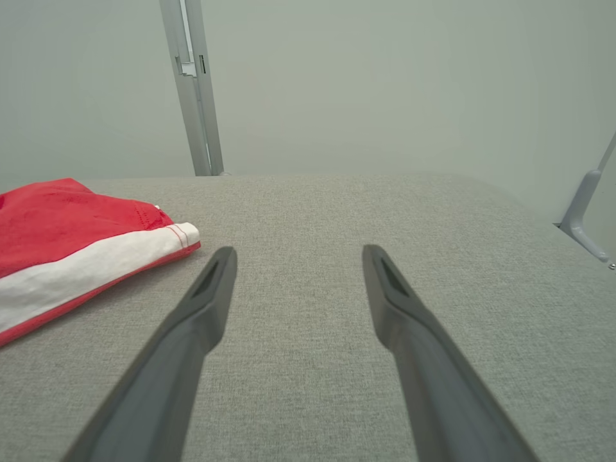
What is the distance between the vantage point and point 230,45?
1.828ft

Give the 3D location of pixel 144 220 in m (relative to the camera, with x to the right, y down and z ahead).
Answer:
(-0.145, -0.009, 0.270)

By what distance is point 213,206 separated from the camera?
1.153ft

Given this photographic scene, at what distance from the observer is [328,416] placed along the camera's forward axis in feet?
0.58

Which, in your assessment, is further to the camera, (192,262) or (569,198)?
(569,198)

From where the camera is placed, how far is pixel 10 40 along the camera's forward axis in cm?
50.1

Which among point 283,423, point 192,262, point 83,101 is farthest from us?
point 83,101

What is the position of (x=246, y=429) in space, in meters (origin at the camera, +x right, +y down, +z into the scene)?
(-0.034, 0.108, 0.169)

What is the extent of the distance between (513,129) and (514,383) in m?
0.67

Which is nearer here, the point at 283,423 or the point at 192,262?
the point at 283,423

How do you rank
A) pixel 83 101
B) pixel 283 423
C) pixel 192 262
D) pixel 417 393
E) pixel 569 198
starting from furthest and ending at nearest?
pixel 569 198 → pixel 83 101 → pixel 192 262 → pixel 283 423 → pixel 417 393

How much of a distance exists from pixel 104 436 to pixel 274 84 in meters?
0.64

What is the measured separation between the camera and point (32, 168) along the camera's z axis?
632mm

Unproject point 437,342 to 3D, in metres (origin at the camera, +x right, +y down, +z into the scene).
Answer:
(0.029, 0.025, 0.074)

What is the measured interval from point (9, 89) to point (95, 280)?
613 mm

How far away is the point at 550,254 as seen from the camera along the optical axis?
0.31 metres

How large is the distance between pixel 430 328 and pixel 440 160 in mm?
721

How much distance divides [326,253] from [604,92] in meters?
0.78

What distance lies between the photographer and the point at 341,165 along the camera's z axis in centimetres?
71.3

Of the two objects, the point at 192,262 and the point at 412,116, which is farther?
the point at 412,116

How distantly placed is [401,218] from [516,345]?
0.16m

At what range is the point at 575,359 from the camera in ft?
0.71

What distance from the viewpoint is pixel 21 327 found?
0.20 meters
